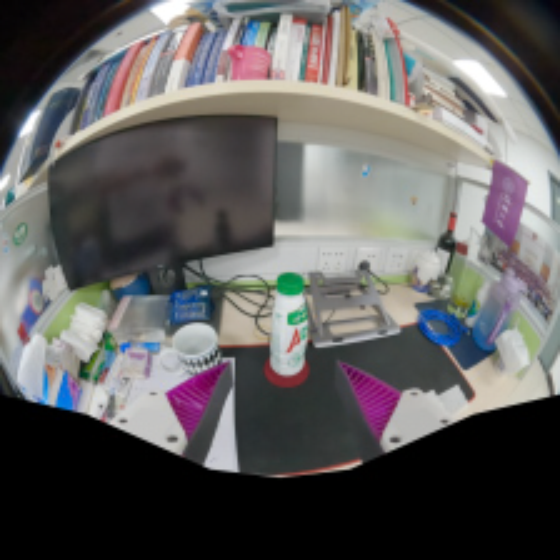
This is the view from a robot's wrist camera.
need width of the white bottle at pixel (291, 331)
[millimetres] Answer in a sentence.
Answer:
A grasp on the white bottle at pixel (291, 331) requires a jaw opening of about 50mm.
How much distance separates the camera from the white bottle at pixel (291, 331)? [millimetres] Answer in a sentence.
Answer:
The white bottle at pixel (291, 331) lies at roughly 329mm from the camera.
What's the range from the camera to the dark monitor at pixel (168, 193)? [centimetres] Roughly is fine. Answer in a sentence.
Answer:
From where the picture was taken, the dark monitor at pixel (168, 193) is about 38cm away.
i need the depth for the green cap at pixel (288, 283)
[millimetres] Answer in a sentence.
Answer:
Relative to the camera, the green cap at pixel (288, 283) sits at a depth of 314mm.
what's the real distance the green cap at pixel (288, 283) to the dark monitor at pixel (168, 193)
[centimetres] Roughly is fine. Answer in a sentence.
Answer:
The direct distance between the green cap at pixel (288, 283) and the dark monitor at pixel (168, 193) works out to 31cm.
